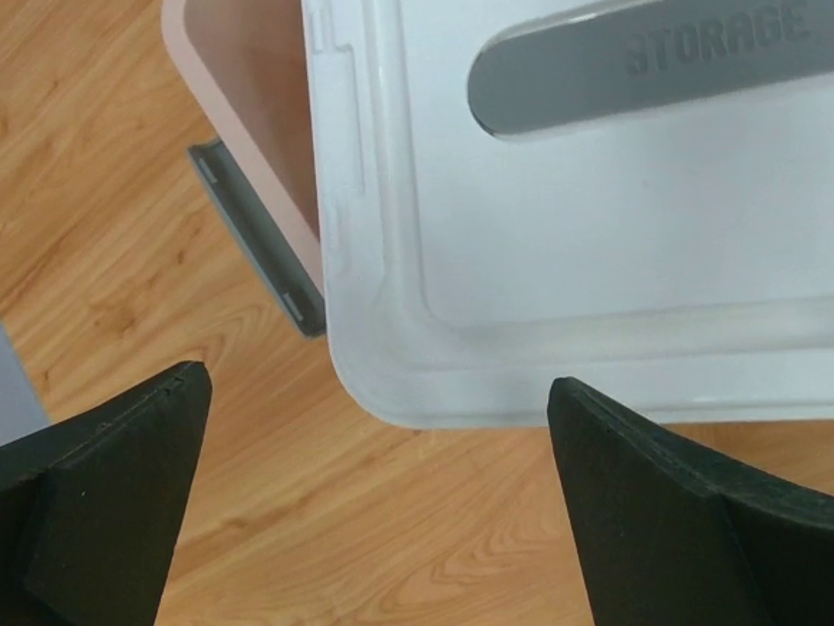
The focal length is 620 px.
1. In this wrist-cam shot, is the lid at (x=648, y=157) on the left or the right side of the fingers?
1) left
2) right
2) right
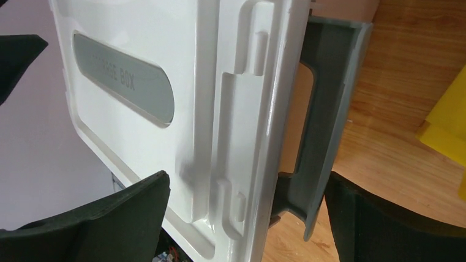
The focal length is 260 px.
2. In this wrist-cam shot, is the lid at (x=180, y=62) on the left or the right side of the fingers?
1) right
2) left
2) left
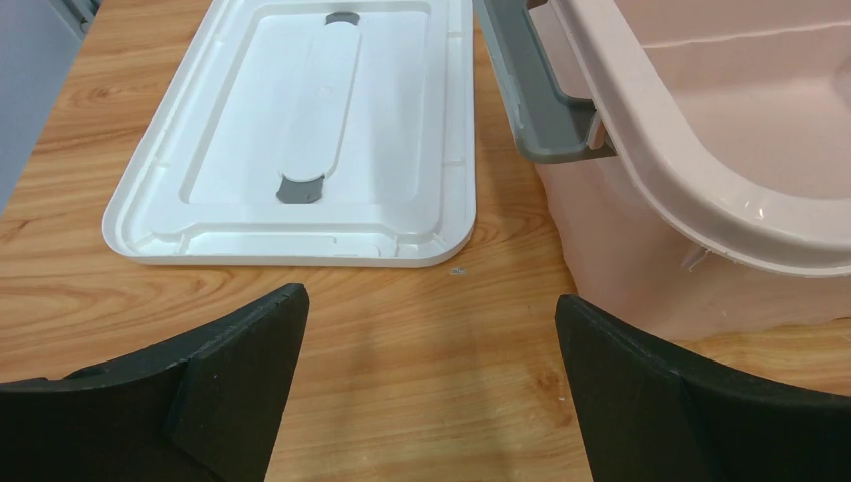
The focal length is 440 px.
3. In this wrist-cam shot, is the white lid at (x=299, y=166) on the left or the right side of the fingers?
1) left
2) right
1) left
